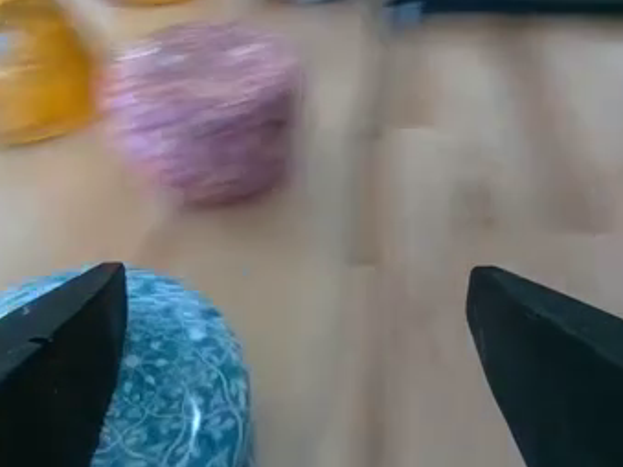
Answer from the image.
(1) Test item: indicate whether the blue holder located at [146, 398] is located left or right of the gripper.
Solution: left
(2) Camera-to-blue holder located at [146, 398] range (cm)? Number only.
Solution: 10.0
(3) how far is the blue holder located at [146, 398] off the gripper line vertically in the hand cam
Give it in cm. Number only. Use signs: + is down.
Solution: +1.0
